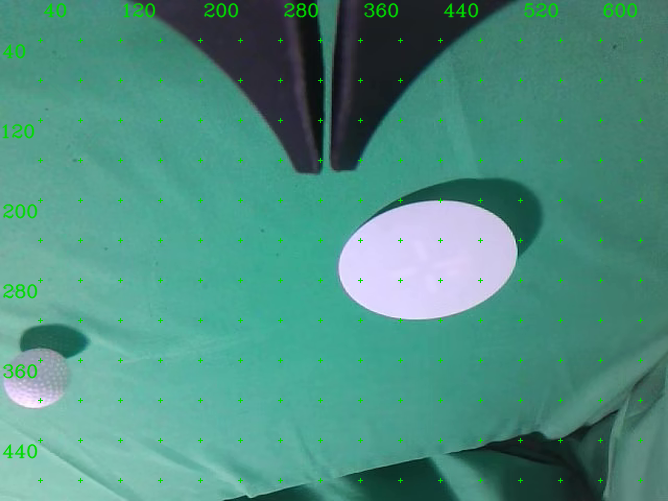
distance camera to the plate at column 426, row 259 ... 0.28 m
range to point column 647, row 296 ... 0.35 m
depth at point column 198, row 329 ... 0.31 m
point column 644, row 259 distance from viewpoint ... 0.32 m
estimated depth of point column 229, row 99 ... 0.21 m
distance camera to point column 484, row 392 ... 0.42 m
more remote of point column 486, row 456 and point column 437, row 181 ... point column 486, row 456
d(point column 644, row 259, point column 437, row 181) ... 0.16 m
